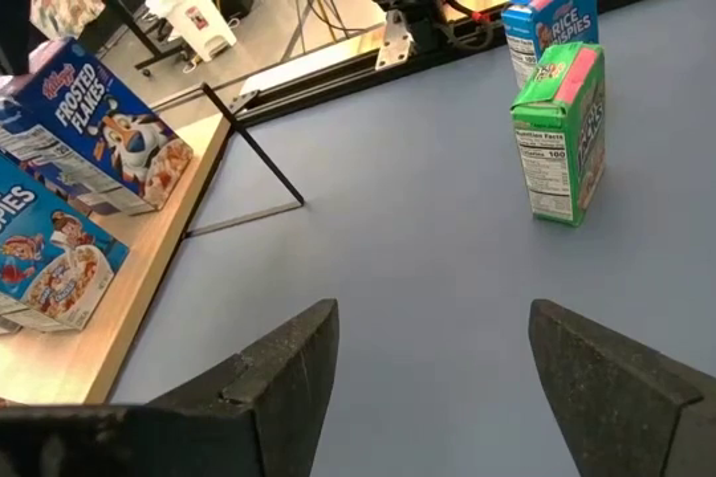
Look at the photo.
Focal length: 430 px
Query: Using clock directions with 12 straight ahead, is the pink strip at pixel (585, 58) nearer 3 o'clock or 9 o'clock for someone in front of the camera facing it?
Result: 9 o'clock
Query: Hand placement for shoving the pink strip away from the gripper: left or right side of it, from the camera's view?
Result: Left
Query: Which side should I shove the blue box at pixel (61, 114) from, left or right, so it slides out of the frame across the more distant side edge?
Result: Left
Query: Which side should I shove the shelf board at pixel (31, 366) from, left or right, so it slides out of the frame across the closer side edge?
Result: Right
